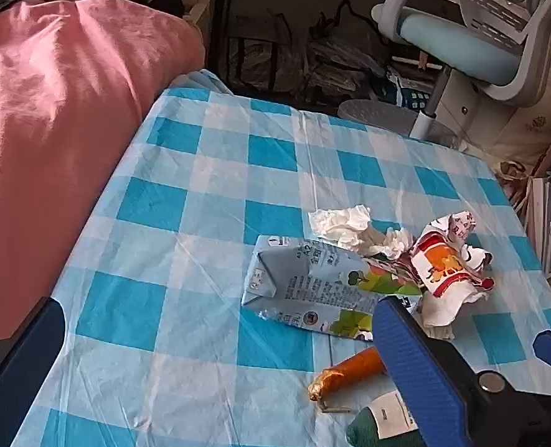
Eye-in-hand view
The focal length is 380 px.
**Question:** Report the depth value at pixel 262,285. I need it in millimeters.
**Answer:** Looks like 248 millimeters.

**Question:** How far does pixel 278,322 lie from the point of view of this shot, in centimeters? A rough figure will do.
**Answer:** Close to 27 centimeters.

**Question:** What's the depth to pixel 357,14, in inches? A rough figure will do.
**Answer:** It's roughly 57 inches from the lens.

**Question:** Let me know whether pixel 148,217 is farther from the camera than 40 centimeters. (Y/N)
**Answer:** N.

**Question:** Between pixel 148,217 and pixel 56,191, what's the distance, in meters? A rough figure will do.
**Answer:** Around 0.08 meters, point to point.

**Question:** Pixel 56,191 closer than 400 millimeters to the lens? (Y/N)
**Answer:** Y.

